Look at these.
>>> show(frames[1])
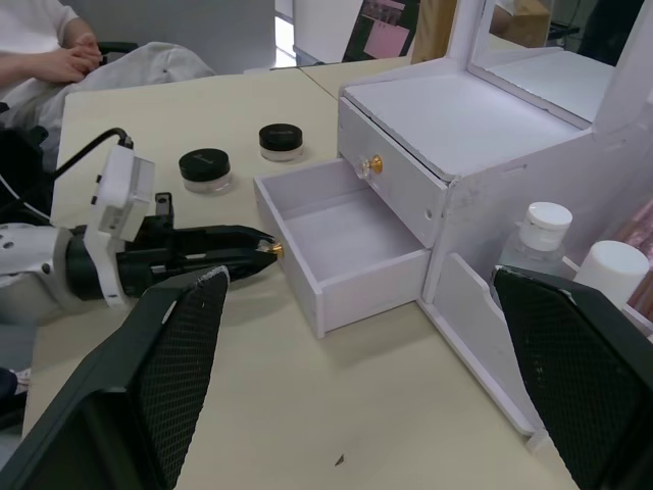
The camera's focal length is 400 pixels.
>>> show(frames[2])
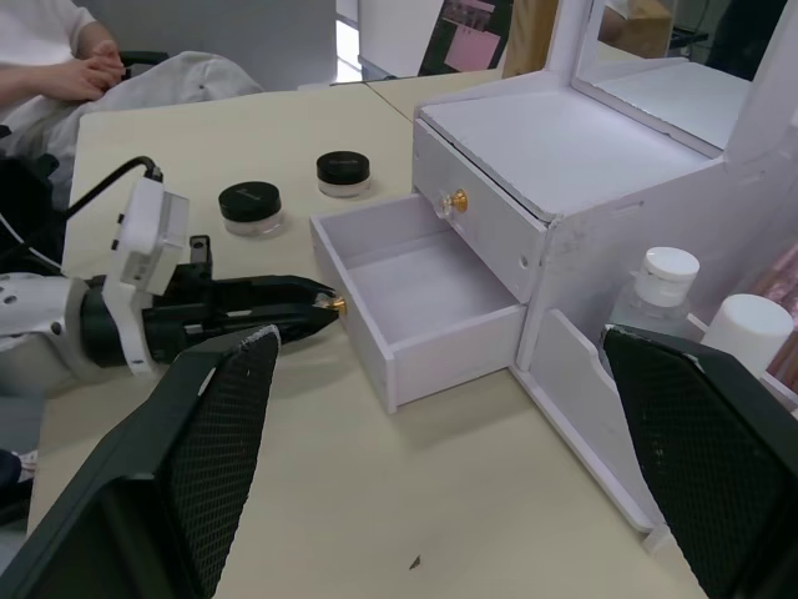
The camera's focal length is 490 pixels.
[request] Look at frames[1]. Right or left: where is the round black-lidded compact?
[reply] Left
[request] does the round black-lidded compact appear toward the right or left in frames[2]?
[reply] Left
